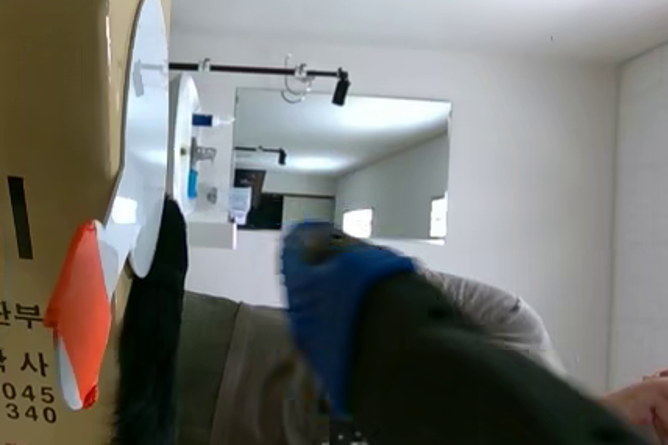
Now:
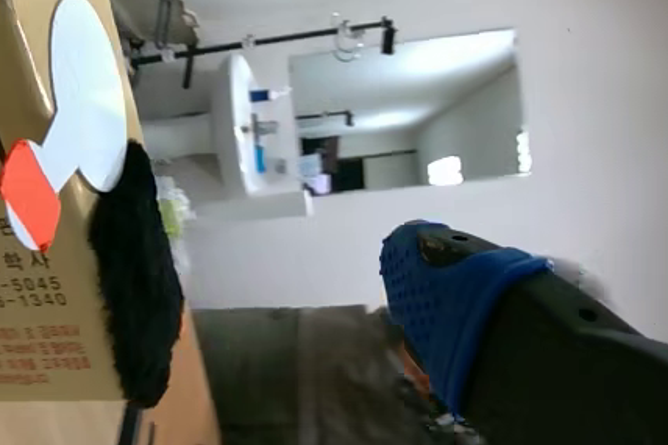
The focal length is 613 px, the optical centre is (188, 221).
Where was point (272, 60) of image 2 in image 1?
[220, 87]
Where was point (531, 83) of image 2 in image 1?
[457, 156]
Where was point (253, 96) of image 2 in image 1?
[196, 119]
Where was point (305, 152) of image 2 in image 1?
[236, 183]
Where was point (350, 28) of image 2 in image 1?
[305, 72]
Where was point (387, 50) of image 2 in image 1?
[337, 101]
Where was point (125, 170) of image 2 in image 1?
[160, 241]
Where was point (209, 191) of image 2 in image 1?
hidden
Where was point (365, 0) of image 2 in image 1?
[318, 47]
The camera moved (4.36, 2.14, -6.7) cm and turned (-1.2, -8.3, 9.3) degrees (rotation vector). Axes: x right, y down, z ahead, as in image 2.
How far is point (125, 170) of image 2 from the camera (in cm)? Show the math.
Match in image 1: (160, 241)
Lens distortion: small
Without the rotation = (160, 241) rotated by (1.2, 8.3, -9.3) degrees = (251, 225)
Parallax in x = 251 − 125 = 126 px
Pixels from centre = 251 − 188 = 63 px
Depth = (focal length × move right − pixels from centre × move ahead) / parallax = (613 × 4.36 − 63 × (-6.7)) / 126 = (2672.68 − (-422.1)) / 126 = 3094.78 / 126 = 24.6 cm
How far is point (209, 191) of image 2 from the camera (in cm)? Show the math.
Match in image 1: hidden, so can't triangulate
Depth by eye ≈ 248.7 cm
